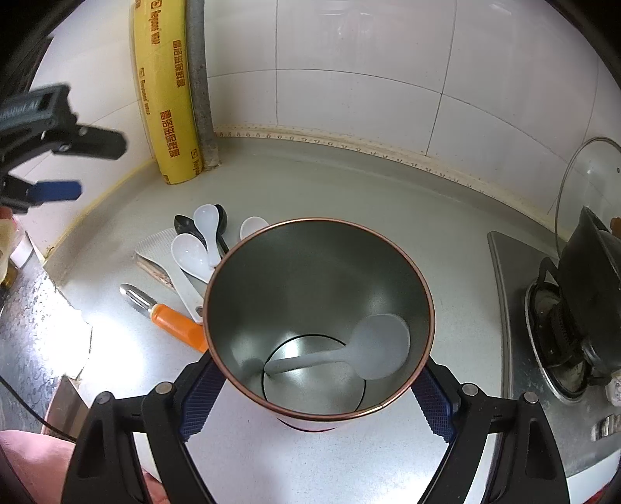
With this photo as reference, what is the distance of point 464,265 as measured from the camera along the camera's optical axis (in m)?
0.271

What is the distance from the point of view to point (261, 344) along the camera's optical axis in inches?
5.40

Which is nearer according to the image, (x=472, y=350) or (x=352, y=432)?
(x=352, y=432)

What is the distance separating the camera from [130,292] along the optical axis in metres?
0.221

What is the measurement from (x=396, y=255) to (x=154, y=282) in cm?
26.3

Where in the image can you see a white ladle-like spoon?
(372,347)

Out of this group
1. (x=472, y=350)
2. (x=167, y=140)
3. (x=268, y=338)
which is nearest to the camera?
(x=268, y=338)

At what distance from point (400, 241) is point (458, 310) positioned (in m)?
0.116

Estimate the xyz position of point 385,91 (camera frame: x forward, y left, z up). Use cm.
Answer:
(29.0, -11.9, 29.0)

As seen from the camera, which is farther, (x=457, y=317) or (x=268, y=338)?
(x=457, y=317)

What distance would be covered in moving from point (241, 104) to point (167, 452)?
53.6cm

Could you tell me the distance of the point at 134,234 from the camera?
0.955 feet

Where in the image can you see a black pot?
(590,279)

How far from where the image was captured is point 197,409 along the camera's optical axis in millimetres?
70

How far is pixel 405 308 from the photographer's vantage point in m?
0.104

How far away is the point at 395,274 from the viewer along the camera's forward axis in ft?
0.349

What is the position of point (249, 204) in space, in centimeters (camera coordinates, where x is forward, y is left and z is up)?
(33.2, 9.1, 9.8)

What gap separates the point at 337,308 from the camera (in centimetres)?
14.1

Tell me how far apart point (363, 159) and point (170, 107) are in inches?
13.73
